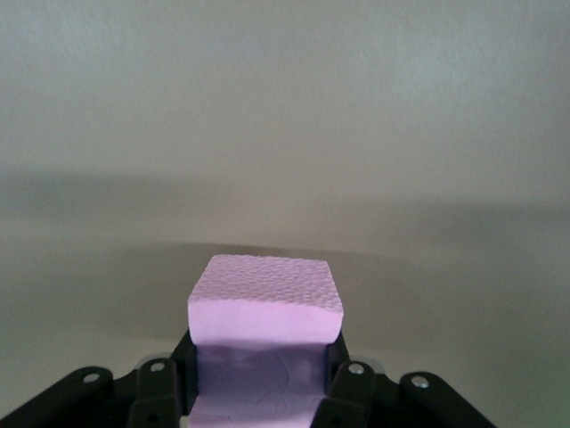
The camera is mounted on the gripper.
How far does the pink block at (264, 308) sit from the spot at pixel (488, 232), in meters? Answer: 0.186
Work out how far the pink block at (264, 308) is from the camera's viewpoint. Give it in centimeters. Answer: 13.3
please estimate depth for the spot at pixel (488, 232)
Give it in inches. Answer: 9.5
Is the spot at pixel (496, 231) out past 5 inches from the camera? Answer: yes
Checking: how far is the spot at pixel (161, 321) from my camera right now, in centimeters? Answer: 25.1
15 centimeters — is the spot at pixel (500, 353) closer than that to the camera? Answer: no
